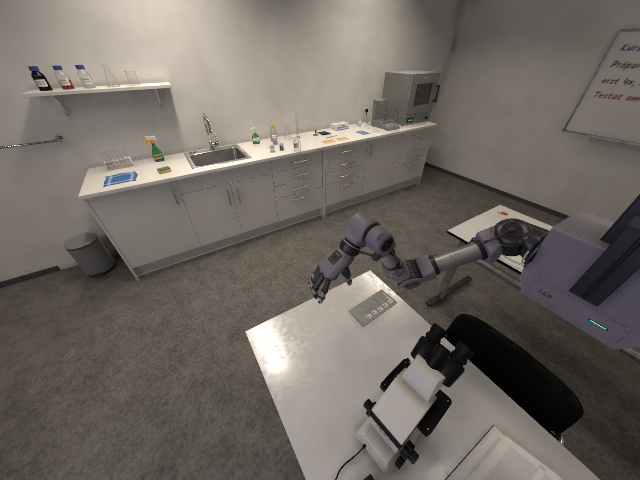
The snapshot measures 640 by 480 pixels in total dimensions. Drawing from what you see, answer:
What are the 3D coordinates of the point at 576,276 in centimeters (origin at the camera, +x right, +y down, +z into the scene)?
(67.8, 9.7, 65.0)

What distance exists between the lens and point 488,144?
356.7 cm

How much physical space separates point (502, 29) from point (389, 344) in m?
4.120

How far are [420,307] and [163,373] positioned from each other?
6.485ft

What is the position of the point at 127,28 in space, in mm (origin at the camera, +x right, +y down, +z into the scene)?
(-1467, -1612, 1871)

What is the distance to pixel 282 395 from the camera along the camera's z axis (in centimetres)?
88.4

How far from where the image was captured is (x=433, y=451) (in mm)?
758

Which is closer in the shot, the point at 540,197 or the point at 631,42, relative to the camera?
the point at 631,42

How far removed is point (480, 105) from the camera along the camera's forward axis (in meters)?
3.492

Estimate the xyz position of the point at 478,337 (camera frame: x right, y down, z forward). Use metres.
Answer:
(0.672, 0.413, 1.041)

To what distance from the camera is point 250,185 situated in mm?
2434

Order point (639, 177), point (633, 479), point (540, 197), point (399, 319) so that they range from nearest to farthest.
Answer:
point (399, 319) < point (633, 479) < point (639, 177) < point (540, 197)

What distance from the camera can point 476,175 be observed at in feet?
12.637

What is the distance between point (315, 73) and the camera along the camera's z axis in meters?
2.764

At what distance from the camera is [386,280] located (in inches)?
91.01

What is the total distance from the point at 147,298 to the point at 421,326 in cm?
225.1

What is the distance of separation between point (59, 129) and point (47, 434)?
2.133 m

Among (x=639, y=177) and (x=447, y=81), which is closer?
(x=639, y=177)

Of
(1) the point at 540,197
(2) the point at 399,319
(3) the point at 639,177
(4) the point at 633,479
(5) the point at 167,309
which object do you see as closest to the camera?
(2) the point at 399,319

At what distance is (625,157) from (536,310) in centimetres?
203.6

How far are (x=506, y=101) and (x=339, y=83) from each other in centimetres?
222.7

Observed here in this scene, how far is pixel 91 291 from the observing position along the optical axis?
7.339 feet

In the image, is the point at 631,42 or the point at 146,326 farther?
the point at 631,42
